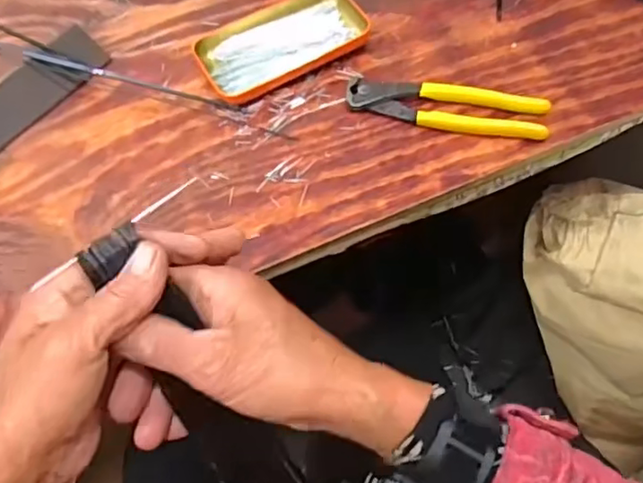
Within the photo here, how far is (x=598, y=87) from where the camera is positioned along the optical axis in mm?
490

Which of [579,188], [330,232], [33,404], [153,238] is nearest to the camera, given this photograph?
[33,404]

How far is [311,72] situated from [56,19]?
255mm

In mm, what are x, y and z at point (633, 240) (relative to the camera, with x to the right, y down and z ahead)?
(348, -1, 628)

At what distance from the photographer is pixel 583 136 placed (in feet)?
1.585

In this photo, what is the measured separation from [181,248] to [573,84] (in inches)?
14.40

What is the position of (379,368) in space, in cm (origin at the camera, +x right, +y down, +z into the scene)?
(3.1, 6.5, 31.3)

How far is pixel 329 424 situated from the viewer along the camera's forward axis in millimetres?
303

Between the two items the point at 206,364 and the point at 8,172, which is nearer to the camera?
the point at 206,364

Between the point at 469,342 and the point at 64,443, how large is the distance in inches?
38.57

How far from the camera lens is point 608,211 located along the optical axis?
2.116 feet

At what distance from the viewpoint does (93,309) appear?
29.7 centimetres

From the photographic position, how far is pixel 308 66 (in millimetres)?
528

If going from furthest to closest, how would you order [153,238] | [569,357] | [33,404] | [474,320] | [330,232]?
1. [474,320]
2. [569,357]
3. [330,232]
4. [153,238]
5. [33,404]

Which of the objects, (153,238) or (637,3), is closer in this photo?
(153,238)

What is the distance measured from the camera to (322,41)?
1.743 feet

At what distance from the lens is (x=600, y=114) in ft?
1.559

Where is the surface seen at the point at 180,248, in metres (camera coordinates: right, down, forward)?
(-0.073, 0.003, 0.333)

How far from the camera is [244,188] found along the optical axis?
0.479 m

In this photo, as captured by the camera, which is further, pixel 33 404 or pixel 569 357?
pixel 569 357

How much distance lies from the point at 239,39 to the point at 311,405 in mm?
355

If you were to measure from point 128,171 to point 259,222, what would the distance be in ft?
0.387

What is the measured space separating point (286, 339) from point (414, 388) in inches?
2.74
